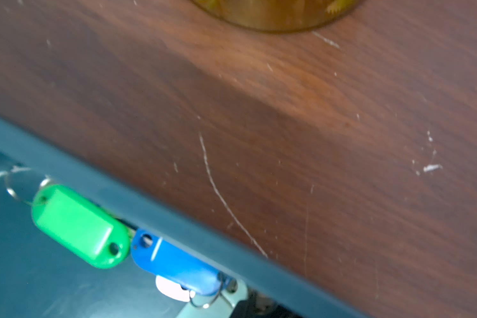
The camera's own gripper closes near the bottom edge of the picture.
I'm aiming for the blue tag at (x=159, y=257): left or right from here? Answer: Left.
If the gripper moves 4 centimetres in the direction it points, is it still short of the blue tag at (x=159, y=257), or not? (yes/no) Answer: No.
